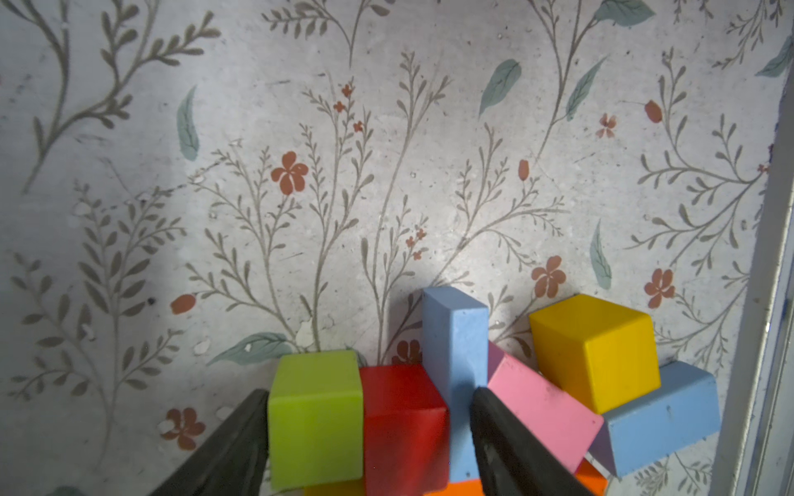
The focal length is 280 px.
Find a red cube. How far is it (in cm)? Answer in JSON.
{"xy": [402, 420], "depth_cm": 8.8}
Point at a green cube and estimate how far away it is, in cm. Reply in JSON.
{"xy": [315, 416], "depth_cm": 8.2}
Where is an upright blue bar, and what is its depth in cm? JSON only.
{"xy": [455, 335], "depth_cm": 9.2}
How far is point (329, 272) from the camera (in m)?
0.107
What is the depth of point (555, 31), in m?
0.111
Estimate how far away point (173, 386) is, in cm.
10.3
